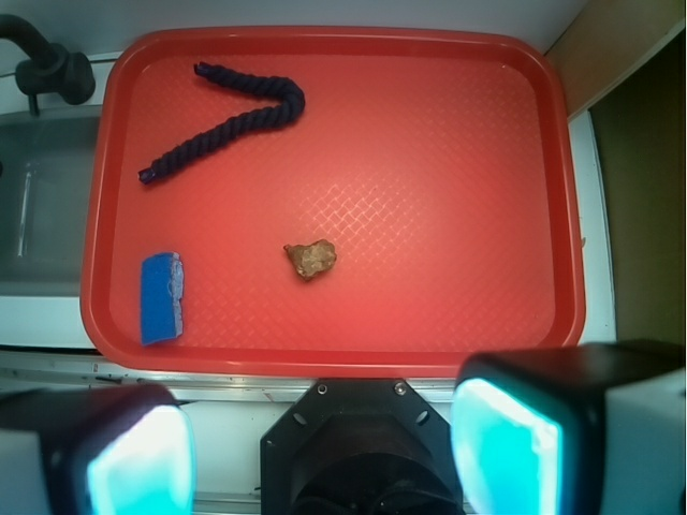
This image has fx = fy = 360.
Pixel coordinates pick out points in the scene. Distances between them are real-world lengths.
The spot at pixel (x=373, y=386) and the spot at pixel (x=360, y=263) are 9.7 centimeters apart.
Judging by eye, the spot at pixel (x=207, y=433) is 27.9 centimeters from the camera.
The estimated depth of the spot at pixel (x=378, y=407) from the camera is 26.2 centimeters.
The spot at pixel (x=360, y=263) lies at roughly 29.2 centimeters from the camera.
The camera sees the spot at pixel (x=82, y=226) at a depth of 30.7 centimeters.
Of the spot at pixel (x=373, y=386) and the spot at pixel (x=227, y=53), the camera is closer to the spot at pixel (x=373, y=386).
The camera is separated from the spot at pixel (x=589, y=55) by 26.5 centimeters.
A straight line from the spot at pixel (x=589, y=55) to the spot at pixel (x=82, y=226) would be 45.9 centimeters long.
